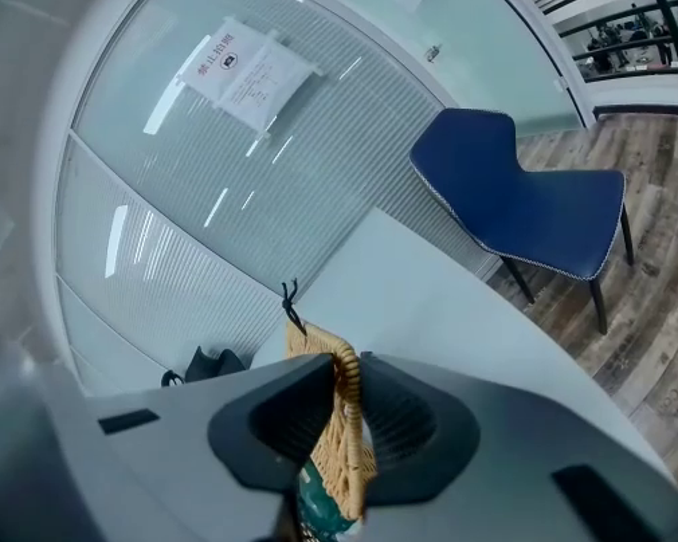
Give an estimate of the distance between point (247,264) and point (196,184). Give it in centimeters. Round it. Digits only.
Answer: 40
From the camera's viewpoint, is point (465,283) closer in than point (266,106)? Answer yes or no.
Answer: Yes.
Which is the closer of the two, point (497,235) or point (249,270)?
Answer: point (497,235)
